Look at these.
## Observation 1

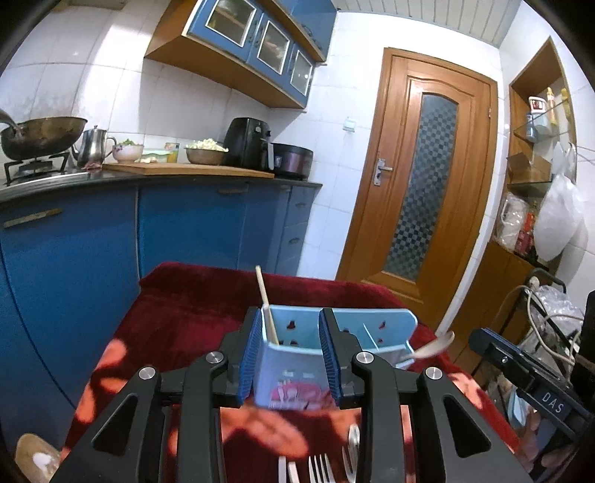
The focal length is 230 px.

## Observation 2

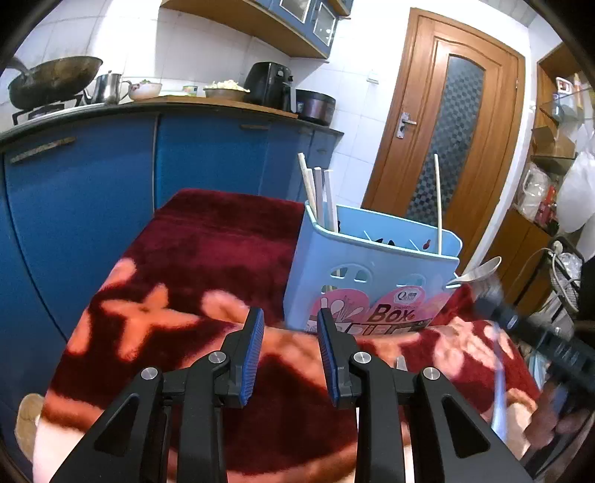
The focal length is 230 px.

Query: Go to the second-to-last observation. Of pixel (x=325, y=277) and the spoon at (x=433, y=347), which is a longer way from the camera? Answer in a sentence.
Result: For pixel (x=325, y=277) versus the spoon at (x=433, y=347), the deeper object is pixel (x=325, y=277).
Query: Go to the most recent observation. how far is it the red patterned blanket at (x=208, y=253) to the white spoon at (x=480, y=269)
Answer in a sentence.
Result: A string stretched from the red patterned blanket at (x=208, y=253) to the white spoon at (x=480, y=269) would measure 12.8 inches.
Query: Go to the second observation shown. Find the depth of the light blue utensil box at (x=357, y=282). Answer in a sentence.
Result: From the lens, the light blue utensil box at (x=357, y=282) is about 7.0 inches away.
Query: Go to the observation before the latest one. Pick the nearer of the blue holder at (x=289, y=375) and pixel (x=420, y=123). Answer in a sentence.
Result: Weighing the blue holder at (x=289, y=375) against pixel (x=420, y=123) for camera distance, the nearer is the blue holder at (x=289, y=375).
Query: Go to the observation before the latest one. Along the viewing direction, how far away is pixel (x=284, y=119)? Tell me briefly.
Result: Pixel (x=284, y=119) has a depth from the camera of 58.9 inches.
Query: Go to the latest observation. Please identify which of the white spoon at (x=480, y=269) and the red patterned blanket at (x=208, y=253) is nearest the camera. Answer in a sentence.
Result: From the camera's viewpoint, the closer of the white spoon at (x=480, y=269) and the red patterned blanket at (x=208, y=253) is the white spoon.
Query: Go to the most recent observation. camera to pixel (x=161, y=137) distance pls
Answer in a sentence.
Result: From where the picture was taken, pixel (x=161, y=137) is about 16.9 inches away.
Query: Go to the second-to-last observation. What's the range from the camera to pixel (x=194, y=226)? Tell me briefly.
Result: Pixel (x=194, y=226) is at a depth of 26.7 inches.
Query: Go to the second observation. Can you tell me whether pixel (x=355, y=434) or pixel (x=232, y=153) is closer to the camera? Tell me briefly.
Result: Depth-wise, of pixel (x=355, y=434) and pixel (x=232, y=153), the nearer is pixel (x=355, y=434).
